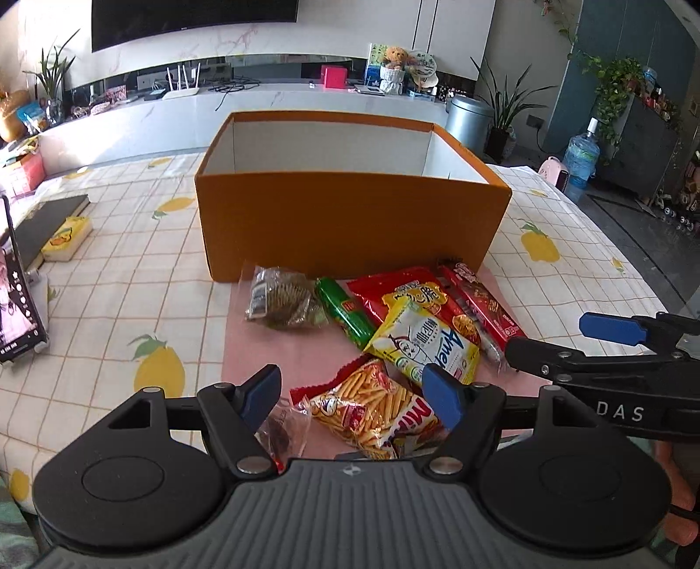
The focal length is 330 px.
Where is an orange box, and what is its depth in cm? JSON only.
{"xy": [350, 219], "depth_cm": 26.8}
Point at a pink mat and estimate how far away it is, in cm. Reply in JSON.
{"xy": [263, 350], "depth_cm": 25.0}
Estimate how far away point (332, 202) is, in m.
0.254
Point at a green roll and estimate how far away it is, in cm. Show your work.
Position in the image: (346, 315)
Endpoints: (334, 319), (355, 301)
Size in pixels = sqrt((355 - 334)^2 + (319 - 301)^2) = 28 px
Physical size ≈ 2.3 cm
Depth = focal length * physical size / size in pixels = 330 * 2.3 / 28 = 27.1 cm
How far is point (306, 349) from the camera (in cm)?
25.7
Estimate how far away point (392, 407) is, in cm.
18.1
